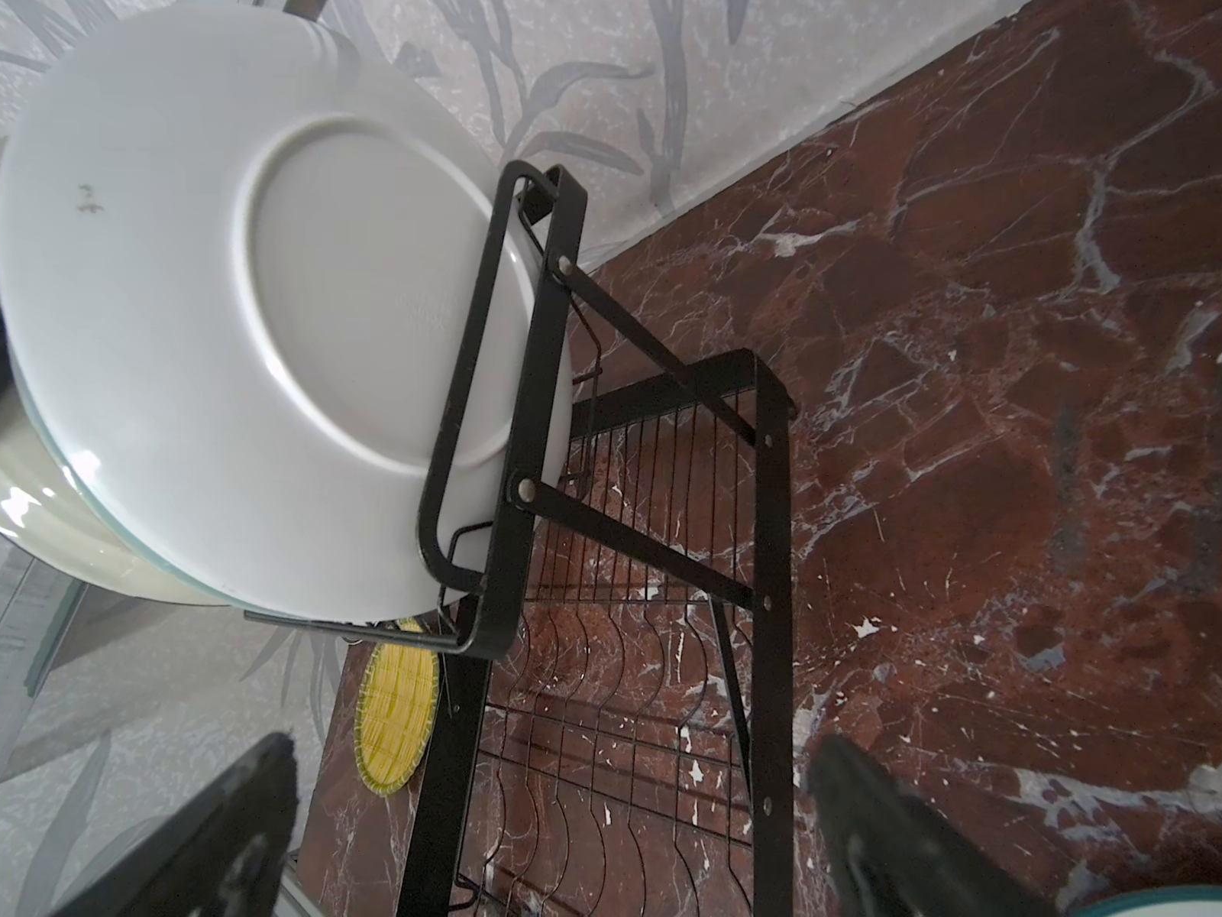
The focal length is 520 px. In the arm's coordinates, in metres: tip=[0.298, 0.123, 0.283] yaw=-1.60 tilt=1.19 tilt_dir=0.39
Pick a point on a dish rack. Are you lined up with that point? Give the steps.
Dish rack: at (609, 759)
Where the gripper would land if lowered straight down: (944, 786)
Gap right in the picture: about -0.217 m
Gap up in the picture: about 0.019 m
Picture right, in the arm's axes = (cos(yaw), sin(yaw)) = (cos(-1.60), sin(-1.60)) = (-0.029, -1.000)
Picture up, in the arm's axes = (-sin(yaw), cos(yaw)) = (1.000, -0.029)
Move = gap right * picture right + gap up * picture up = -0.217 * (-0.029, -1.000) + 0.019 * (1.000, -0.029) = (0.025, 0.216) m
New position = tip + move = (0.298, 0.123) + (0.025, 0.216) = (0.323, 0.339) m
Length of the move = sqrt(0.025^2 + 0.216^2) = 0.217 m
Lined up (within 0.02 m)? 0.217 >= 0.02, so no
